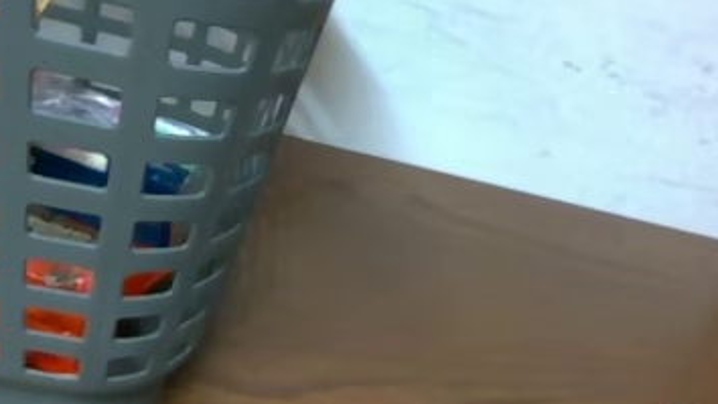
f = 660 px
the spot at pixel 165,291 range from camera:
24 cm
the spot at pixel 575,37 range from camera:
61 cm
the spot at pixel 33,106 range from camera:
19 cm
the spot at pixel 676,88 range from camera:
64 cm
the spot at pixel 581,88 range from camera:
63 cm
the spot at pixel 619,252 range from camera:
62 cm
